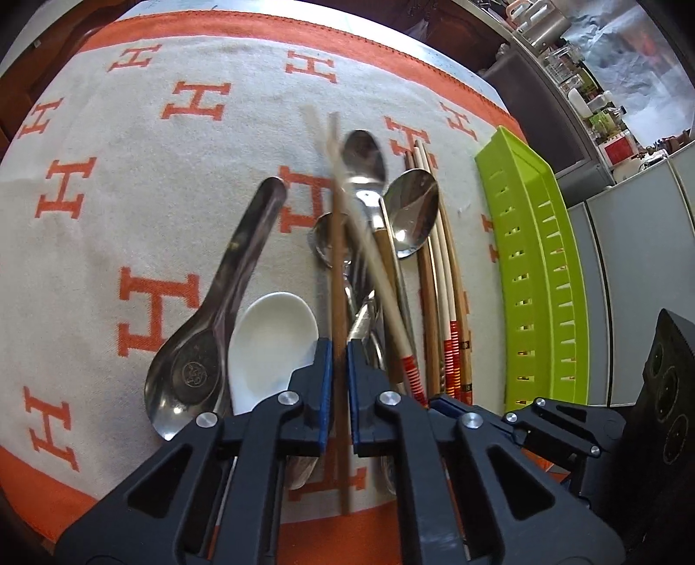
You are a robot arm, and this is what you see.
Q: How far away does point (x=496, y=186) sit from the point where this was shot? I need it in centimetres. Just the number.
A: 21.2
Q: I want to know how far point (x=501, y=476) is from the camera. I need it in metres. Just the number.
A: 0.047
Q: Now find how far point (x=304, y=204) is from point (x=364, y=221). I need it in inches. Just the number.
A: 1.4
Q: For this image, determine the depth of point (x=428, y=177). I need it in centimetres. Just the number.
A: 16.5
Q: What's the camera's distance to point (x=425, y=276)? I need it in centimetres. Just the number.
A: 16.7
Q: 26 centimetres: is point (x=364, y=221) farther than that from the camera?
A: No.
